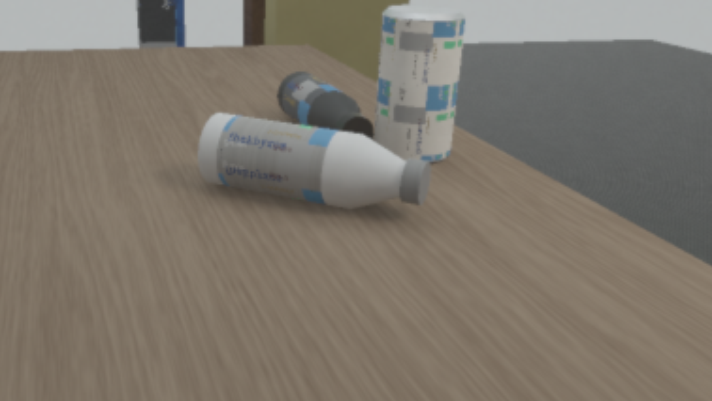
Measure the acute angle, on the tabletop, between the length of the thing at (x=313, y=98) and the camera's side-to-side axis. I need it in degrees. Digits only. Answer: 66
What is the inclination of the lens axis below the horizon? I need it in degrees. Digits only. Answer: 21
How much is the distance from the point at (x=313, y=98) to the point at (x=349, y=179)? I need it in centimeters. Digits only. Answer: 18.1
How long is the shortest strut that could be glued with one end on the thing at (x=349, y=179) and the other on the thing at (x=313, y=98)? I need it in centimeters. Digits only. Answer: 6.3
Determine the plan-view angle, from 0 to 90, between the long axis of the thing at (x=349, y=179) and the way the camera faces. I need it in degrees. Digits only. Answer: 71
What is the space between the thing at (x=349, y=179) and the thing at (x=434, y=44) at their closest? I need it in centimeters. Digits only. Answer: 7.9
